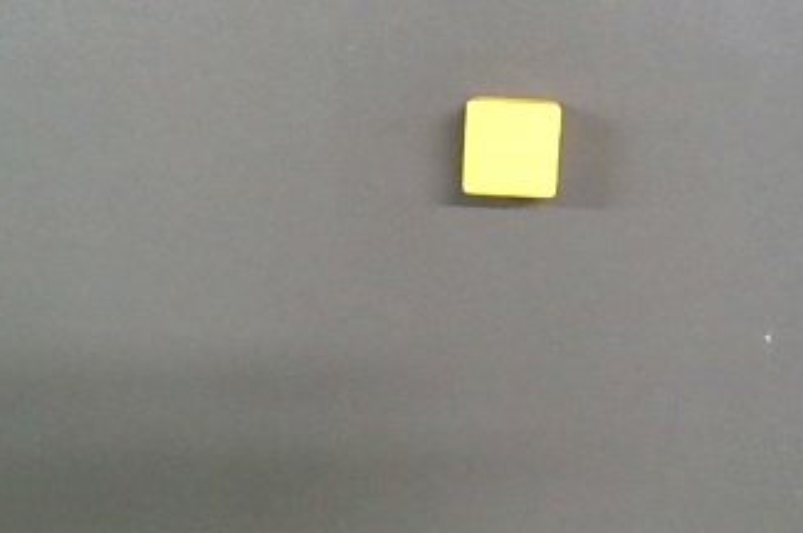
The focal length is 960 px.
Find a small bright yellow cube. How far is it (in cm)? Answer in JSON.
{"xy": [512, 129], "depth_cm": 51.2}
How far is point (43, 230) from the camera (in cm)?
58.0
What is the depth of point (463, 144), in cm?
56.0
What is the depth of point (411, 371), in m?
0.590
